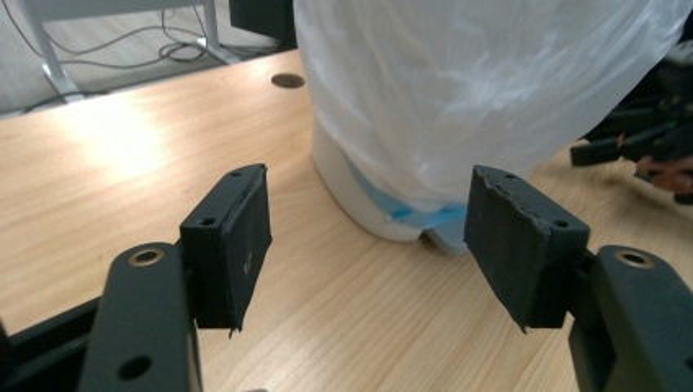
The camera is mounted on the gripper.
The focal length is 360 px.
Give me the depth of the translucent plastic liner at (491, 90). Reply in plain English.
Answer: The translucent plastic liner at (491, 90) lies at roughly 182mm from the camera.
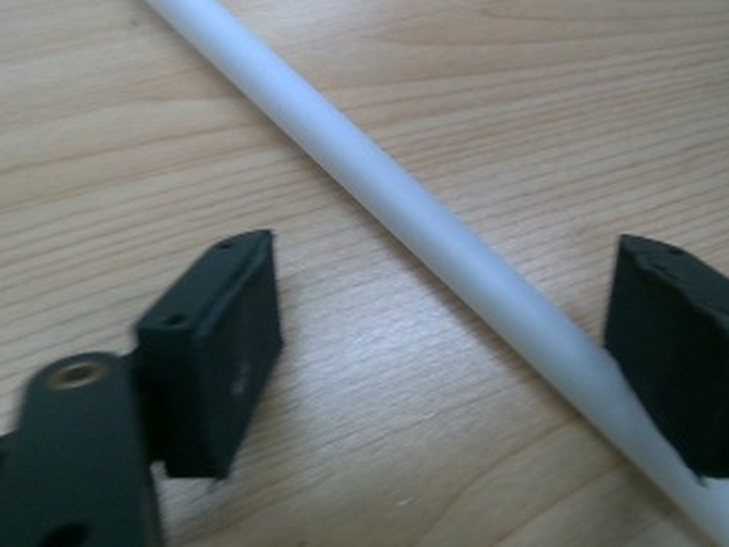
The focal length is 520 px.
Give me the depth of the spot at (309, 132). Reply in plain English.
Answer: The spot at (309, 132) lies at roughly 115mm from the camera.
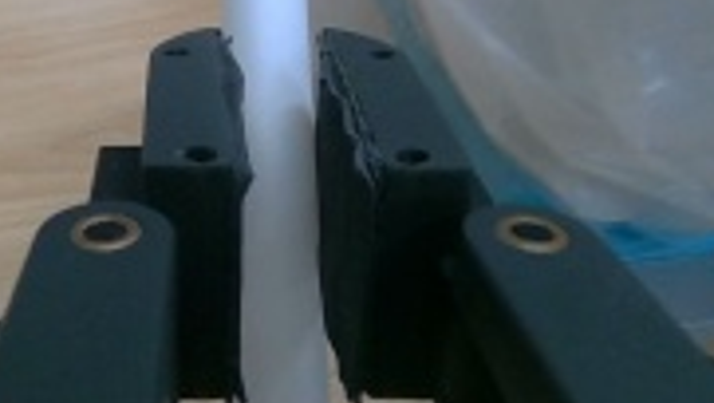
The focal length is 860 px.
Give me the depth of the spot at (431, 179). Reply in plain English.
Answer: The spot at (431, 179) lies at roughly 83mm from the camera.
